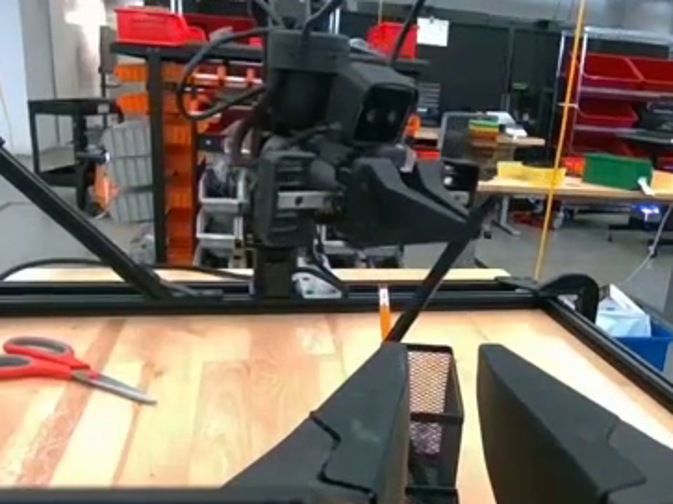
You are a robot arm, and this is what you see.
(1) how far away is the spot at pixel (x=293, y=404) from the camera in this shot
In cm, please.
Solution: about 54.6 cm
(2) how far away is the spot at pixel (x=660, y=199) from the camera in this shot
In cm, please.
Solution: about 233.5 cm
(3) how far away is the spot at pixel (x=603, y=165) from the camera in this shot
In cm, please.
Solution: about 243.9 cm
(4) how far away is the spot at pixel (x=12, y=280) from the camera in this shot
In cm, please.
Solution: about 79.3 cm
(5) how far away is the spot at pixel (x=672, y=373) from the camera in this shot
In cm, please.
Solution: about 243.8 cm
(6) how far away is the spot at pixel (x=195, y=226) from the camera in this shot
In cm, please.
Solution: about 263.6 cm
